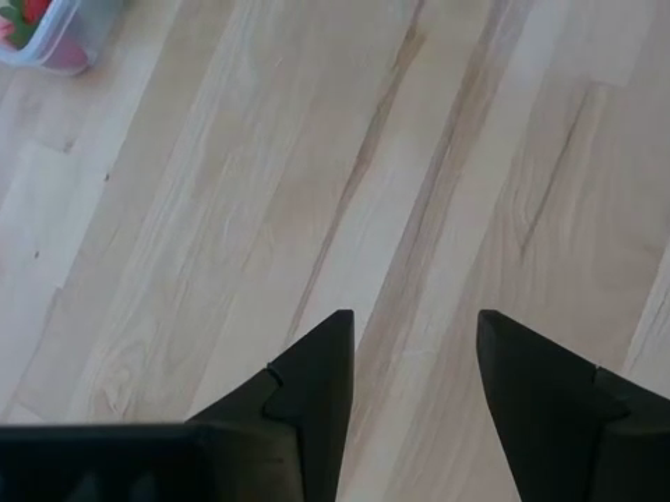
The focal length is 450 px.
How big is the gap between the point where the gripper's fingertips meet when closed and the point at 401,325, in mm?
166

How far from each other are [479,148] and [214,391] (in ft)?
0.761

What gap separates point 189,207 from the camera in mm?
335

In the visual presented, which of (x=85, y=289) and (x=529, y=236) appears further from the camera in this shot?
(x=85, y=289)

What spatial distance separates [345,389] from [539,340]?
4.0 cm

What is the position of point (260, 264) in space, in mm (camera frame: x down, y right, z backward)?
(9, -49, -309)

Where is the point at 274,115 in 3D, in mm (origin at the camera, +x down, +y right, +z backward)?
(-95, -42, -322)

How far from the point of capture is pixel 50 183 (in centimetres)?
38.4

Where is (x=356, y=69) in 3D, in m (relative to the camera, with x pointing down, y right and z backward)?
(-0.123, 0.015, -0.306)

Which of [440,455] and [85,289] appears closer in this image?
[440,455]

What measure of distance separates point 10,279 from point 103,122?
147 millimetres

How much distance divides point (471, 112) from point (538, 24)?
68 mm

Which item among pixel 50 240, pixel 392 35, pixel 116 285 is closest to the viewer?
pixel 392 35

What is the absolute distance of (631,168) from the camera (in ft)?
0.782

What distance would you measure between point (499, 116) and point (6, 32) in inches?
15.30

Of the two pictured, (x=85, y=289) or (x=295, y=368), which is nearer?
(x=295, y=368)

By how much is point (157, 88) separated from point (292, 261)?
0.595ft

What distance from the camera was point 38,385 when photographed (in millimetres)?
357

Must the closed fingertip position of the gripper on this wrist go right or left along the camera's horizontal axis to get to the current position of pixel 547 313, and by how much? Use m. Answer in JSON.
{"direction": "right", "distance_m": 0.099}

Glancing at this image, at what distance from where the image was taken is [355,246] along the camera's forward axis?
0.288 metres

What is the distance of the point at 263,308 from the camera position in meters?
0.303

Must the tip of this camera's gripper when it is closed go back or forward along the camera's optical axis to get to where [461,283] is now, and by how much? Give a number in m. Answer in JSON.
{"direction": "forward", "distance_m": 0.154}

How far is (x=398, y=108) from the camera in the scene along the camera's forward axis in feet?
0.956

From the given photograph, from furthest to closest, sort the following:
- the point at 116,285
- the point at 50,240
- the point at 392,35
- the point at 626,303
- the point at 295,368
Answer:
the point at 50,240
the point at 116,285
the point at 392,35
the point at 626,303
the point at 295,368

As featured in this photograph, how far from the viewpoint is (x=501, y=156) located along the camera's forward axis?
264mm

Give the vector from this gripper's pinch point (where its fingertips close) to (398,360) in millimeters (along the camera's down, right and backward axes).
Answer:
(45, 18, -160)

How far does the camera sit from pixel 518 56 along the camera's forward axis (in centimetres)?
26.9
